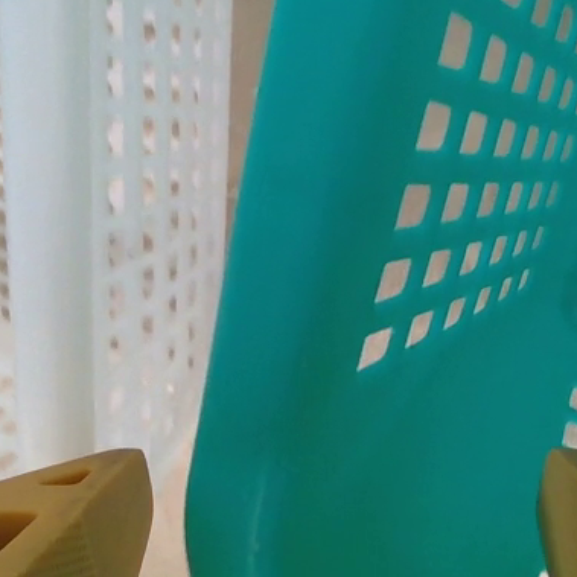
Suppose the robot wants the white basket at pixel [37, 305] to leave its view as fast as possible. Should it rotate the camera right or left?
right
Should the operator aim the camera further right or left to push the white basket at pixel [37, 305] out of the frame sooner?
right
